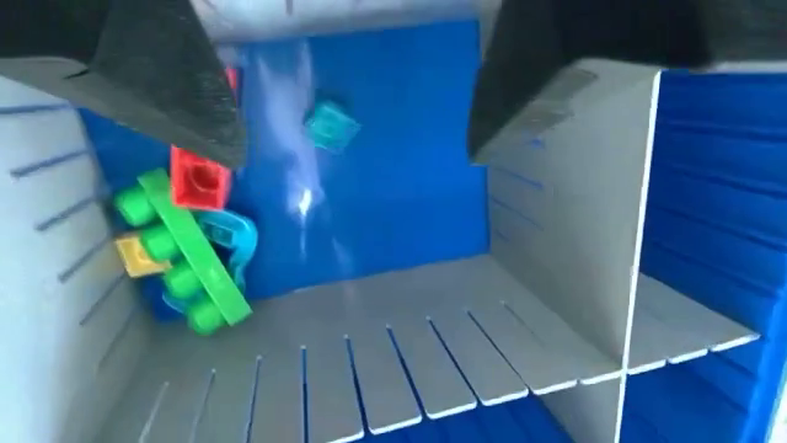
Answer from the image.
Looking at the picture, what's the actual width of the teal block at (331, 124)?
about 0.038 metres
